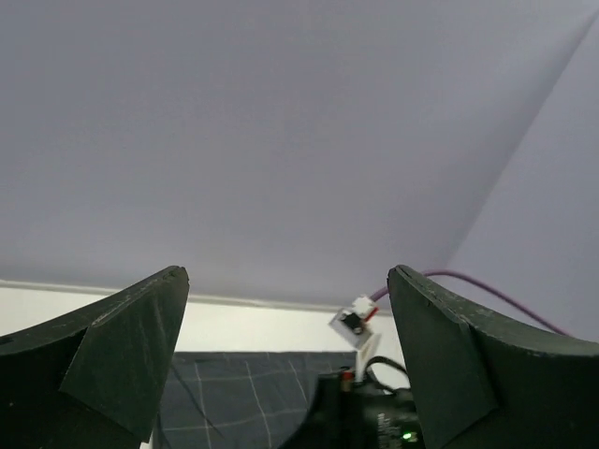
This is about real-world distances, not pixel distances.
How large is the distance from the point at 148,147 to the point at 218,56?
0.671 feet

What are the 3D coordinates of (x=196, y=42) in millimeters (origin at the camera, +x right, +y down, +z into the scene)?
(-175, -308, 598)

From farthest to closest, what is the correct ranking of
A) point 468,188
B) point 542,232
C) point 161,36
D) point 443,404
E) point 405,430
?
point 468,188 > point 542,232 > point 161,36 > point 405,430 > point 443,404

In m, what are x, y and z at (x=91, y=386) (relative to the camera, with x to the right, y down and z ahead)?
(-0.048, 0.035, 0.082)

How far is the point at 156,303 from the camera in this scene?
0.117 m

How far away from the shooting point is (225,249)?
830 millimetres

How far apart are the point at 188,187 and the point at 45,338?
2.247 feet

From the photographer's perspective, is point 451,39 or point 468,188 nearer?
point 451,39

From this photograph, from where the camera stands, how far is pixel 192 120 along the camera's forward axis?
0.663 meters

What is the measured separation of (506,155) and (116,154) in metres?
0.927

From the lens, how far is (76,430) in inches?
3.08

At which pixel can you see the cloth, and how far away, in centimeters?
(234,402), 62.6 centimeters

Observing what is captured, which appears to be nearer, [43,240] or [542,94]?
[43,240]

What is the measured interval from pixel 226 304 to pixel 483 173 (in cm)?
74.3

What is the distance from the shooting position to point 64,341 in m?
0.073

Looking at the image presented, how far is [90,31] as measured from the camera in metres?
0.546

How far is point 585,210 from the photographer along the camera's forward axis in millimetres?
804

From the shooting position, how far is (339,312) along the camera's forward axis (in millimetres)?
365
